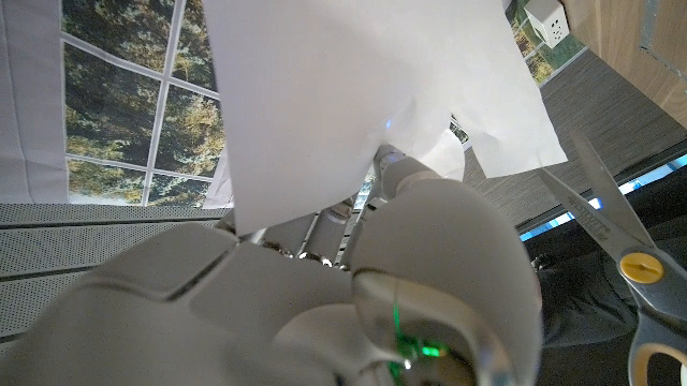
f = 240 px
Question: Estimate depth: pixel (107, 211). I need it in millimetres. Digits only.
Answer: 1120

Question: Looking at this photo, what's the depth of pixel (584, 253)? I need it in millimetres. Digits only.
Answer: 1253

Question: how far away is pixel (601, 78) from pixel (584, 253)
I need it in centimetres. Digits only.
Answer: 95.8

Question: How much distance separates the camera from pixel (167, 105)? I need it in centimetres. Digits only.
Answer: 42.6

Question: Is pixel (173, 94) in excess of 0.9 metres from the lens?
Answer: no

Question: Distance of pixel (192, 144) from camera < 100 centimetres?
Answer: yes

